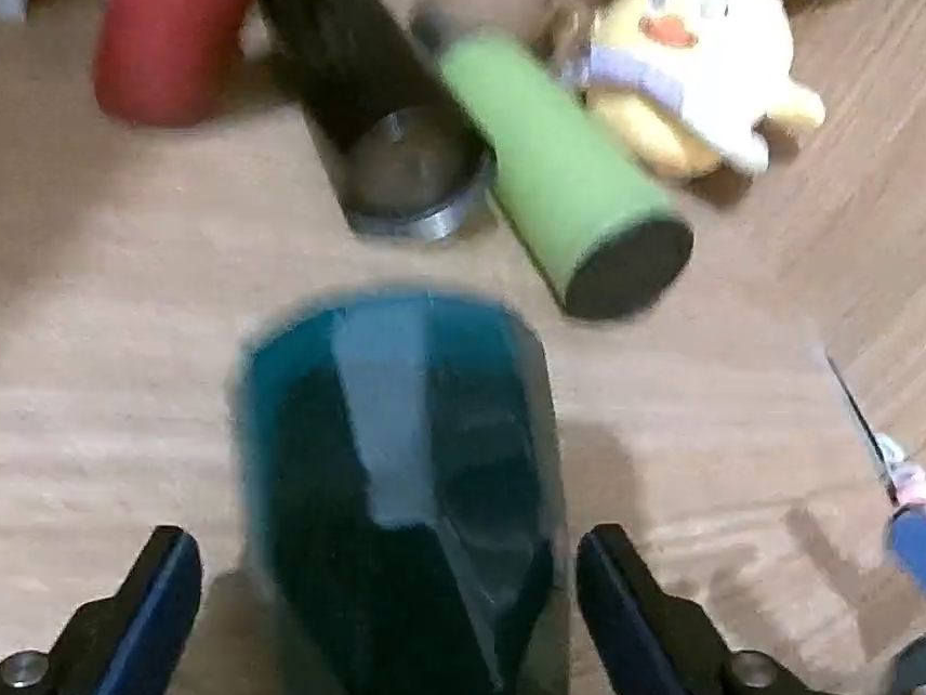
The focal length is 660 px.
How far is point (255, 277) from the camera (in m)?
0.220
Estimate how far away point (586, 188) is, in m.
0.258
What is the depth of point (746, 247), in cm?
47.4
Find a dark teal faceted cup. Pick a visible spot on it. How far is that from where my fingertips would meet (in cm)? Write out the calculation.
Where the fingertips would meet: at (387, 540), depth ≈ 13.1 cm
Dark teal faceted cup: at (408, 521), depth ≈ 10.4 cm
Forward = object depth - fingertip depth = 10.4 - 13.1 = -2.7 cm
Right of the fingertips ≈ 0.3 cm
Down from the fingertips ≈ -1.0 cm
Total distance = √(forward² + right² + down²) = √((-2.7)² + 0.3² + (-1.0)²) = 2.9 cm
